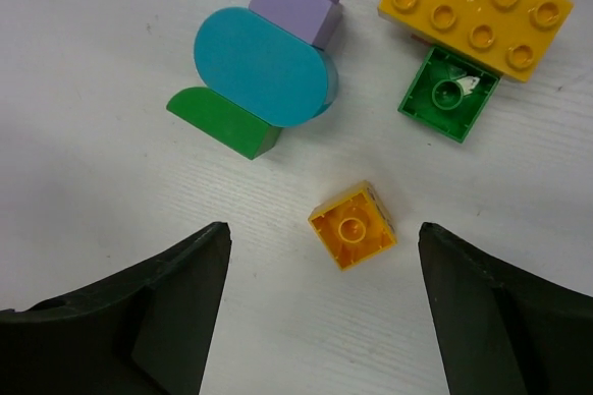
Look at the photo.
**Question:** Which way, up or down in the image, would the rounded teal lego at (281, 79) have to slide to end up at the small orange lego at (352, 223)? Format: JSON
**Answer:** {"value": "down"}

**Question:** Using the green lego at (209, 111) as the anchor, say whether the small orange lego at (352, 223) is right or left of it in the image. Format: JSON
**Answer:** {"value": "right"}

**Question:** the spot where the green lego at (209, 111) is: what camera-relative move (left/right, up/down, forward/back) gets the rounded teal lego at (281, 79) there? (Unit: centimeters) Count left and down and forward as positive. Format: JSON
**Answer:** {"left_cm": 3.4, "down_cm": 1.2, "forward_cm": 1.0}

